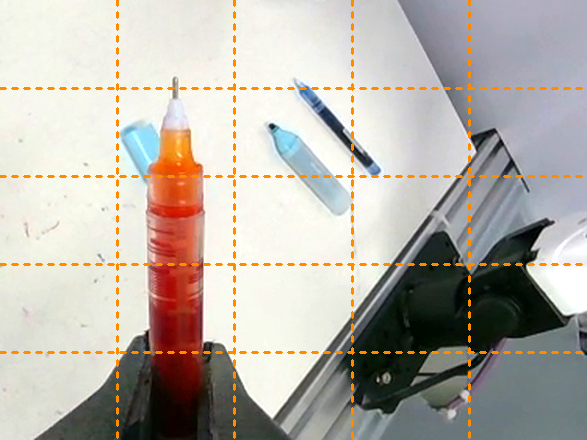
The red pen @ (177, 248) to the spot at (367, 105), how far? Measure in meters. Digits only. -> 0.541
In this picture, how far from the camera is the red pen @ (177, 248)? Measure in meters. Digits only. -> 0.101
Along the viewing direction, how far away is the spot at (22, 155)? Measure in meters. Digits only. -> 0.371
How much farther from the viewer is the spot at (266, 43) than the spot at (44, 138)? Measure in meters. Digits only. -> 0.160
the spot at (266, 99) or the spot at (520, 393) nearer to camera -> spot at (266, 99)
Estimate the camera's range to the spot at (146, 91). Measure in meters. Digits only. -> 0.446
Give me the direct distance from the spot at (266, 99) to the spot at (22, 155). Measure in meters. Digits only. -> 0.223
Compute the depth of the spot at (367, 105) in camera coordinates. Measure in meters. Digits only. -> 0.622
